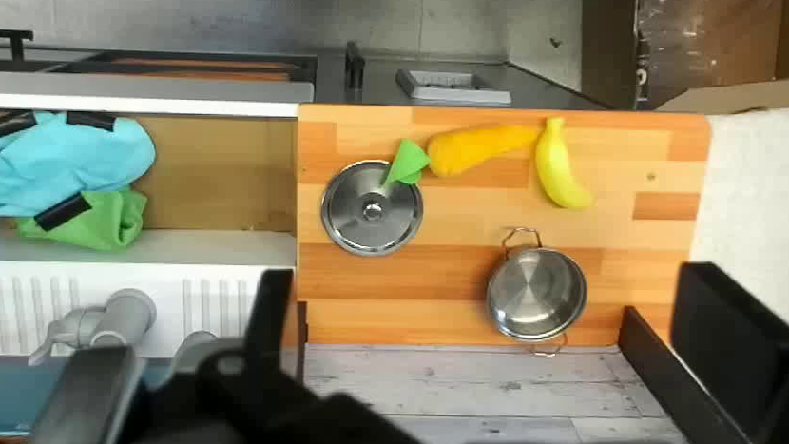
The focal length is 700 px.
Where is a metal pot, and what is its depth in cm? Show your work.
Location: (536, 286)
Endpoints: (493, 273), (584, 304)
Size in the image = sqrt((584 - 493)**2 + (304 - 273)**2) = 96 px
Physical size ~ 9.5 cm
Depth = focal length * physical size / size in the image = 700 * 9.5 / 96 = 69.3 cm
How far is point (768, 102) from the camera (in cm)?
91.4
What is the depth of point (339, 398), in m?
0.101
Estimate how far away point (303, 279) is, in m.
0.692
